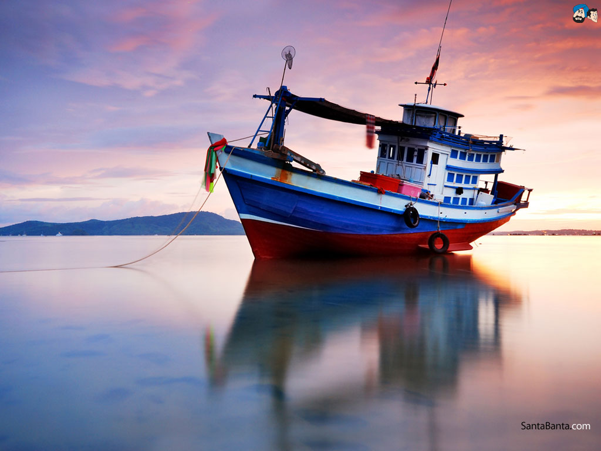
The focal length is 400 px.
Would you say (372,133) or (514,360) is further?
(372,133)

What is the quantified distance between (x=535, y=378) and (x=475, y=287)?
26.7ft

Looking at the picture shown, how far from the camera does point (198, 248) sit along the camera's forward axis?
125 feet

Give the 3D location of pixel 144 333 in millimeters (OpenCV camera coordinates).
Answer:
(-2513, 1737, 6488)

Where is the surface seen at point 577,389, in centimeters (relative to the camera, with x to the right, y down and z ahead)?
(287, 170, 418)

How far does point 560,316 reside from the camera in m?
8.16

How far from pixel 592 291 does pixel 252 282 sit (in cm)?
1029

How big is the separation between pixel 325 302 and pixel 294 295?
1.00 m

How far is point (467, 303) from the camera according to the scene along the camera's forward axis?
9328mm

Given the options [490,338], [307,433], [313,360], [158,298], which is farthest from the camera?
[158,298]

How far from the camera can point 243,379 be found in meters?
4.33

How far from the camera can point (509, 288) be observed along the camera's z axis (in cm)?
1239

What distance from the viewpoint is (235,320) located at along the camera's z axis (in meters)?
7.36

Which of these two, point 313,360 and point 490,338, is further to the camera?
point 490,338

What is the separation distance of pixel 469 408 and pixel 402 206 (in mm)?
14461

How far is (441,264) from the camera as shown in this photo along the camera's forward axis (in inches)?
730

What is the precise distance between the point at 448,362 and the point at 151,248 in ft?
124

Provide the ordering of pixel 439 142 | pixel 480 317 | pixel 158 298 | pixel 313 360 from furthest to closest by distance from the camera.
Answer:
1. pixel 439 142
2. pixel 158 298
3. pixel 480 317
4. pixel 313 360

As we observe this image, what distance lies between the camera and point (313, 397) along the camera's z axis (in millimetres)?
3826

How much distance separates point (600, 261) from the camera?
2823 centimetres

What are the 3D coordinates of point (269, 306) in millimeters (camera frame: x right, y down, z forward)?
(-673, 1730, 8625)

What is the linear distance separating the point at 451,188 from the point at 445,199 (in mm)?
719

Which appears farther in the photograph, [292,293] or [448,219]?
[448,219]
